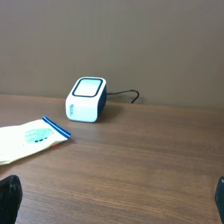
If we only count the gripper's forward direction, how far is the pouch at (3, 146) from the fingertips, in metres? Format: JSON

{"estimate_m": 0.25}

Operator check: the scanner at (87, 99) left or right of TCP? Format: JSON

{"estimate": "left"}

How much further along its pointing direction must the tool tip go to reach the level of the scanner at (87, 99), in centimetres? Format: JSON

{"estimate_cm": 41}

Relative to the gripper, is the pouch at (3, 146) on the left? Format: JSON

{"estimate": true}

